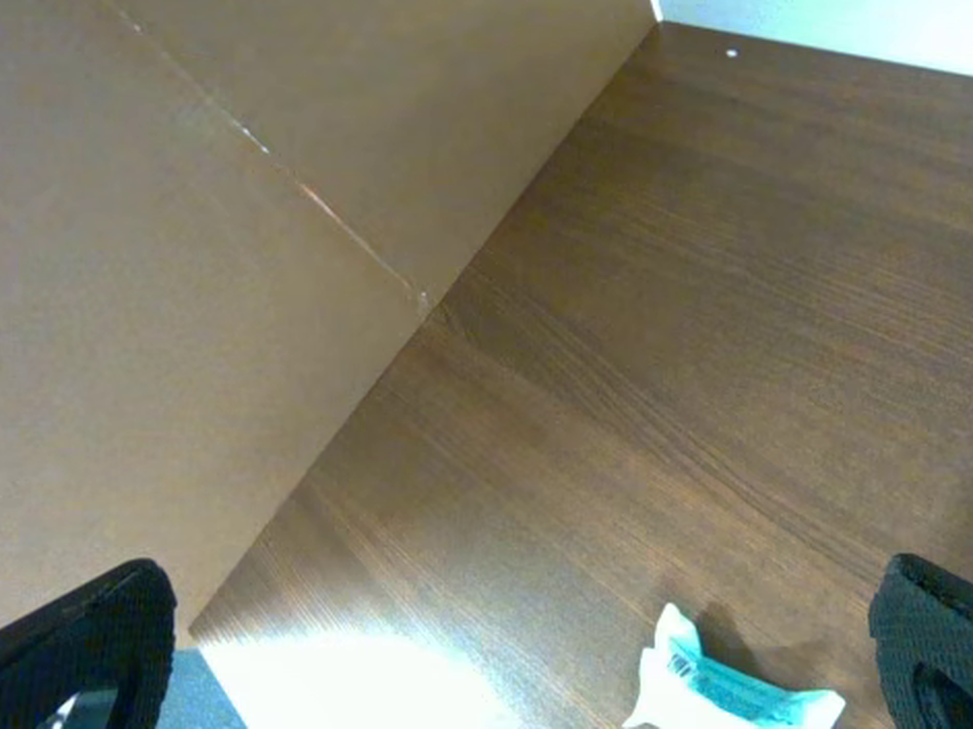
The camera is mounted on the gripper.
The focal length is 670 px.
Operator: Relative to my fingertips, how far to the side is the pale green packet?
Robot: Right by 9.0 centimetres.
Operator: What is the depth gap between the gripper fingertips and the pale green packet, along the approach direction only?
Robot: Roughly 20.3 centimetres.
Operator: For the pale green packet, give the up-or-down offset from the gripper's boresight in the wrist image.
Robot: Down by 29.0 centimetres.
